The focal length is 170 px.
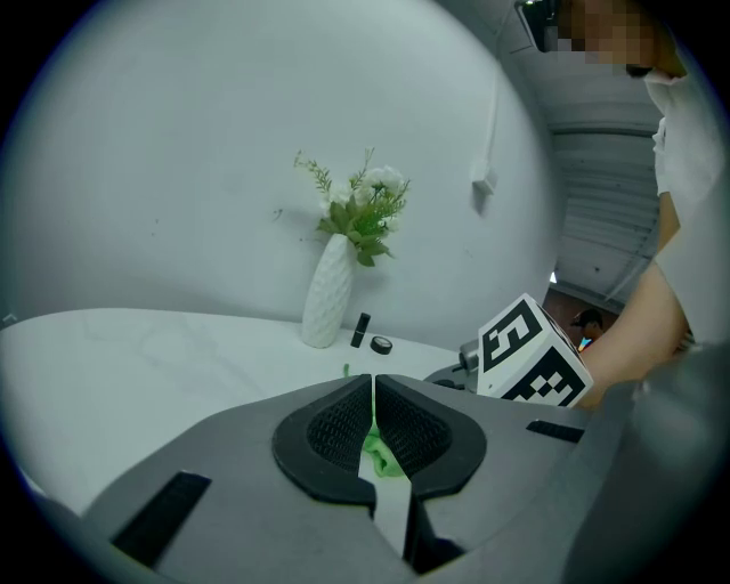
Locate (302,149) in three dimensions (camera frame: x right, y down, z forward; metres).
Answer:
(-0.127, -0.271, 0.266)

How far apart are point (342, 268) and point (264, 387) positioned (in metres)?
0.205

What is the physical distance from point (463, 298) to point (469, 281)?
0.071 meters

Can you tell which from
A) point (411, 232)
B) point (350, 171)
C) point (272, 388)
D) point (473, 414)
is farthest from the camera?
point (411, 232)

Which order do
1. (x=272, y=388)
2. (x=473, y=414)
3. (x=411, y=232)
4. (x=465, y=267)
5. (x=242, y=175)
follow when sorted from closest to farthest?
(x=473, y=414), (x=272, y=388), (x=242, y=175), (x=411, y=232), (x=465, y=267)

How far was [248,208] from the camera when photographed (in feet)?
0.861

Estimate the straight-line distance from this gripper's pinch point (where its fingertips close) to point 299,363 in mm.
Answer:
196

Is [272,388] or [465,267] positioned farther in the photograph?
[465,267]

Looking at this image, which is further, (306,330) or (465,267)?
(465,267)

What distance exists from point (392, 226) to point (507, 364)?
30.4cm

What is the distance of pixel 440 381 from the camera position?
0.591 ft

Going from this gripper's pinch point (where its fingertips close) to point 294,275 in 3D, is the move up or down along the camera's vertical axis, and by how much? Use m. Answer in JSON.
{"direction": "up", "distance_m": 0.085}

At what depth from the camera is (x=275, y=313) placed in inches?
13.63

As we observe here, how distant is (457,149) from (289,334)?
0.676 m

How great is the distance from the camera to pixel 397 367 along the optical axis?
0.338 m

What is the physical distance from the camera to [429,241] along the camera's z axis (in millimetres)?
468

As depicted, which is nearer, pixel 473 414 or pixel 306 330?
pixel 473 414

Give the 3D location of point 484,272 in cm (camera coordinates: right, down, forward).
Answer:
(48.7, -7.8, 64.9)

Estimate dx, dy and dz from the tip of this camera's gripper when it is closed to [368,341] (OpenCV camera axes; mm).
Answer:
(-8, 69, 292)

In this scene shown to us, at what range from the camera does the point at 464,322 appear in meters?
0.695

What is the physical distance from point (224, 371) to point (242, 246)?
22.2 centimetres

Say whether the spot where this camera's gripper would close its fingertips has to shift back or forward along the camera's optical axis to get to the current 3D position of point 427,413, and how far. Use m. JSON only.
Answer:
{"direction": "back", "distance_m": 0.047}

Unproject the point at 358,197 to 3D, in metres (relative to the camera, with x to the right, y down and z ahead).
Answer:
(-0.016, -0.148, 0.255)

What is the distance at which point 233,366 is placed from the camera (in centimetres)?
18.8

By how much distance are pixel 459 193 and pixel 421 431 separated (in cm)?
59.8

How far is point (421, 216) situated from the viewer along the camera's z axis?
42.9 cm

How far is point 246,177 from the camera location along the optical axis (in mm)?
242
